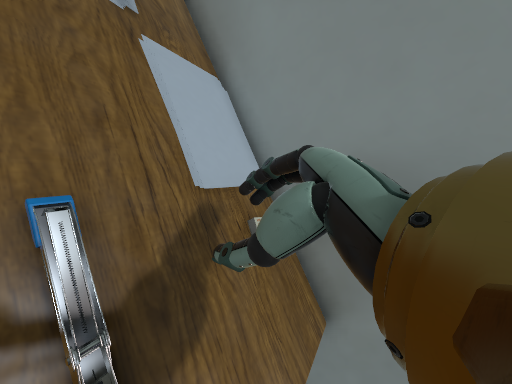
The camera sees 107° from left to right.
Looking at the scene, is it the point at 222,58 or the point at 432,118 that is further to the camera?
the point at 222,58

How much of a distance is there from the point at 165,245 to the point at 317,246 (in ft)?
0.776

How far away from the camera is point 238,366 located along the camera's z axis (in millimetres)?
169

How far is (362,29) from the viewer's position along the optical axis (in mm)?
253

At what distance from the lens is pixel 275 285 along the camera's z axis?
25.3cm

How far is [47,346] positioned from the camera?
98mm

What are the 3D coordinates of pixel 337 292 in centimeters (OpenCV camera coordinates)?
(13.0, 16.0, 30.0)

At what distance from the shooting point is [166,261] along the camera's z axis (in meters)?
0.160

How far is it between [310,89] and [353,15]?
0.331ft

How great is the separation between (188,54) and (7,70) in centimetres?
26.6

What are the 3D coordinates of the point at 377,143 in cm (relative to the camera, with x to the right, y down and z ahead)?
(16.4, -6.6, 25.5)

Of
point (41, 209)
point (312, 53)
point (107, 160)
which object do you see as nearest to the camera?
point (41, 209)

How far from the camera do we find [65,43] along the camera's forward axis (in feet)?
0.571

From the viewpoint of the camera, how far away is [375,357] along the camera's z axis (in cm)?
27.8

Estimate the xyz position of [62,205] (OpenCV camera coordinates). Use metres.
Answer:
(-0.120, 0.008, 0.117)

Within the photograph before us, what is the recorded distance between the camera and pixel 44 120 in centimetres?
13.8

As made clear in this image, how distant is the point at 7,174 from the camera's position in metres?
0.113

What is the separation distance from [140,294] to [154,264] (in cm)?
2.2

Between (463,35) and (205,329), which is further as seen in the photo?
(463,35)

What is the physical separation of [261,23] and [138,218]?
1.246ft

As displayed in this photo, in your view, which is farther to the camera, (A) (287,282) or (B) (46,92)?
(A) (287,282)

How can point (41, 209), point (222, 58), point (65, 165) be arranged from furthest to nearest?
1. point (222, 58)
2. point (65, 165)
3. point (41, 209)

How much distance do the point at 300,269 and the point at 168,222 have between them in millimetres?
235
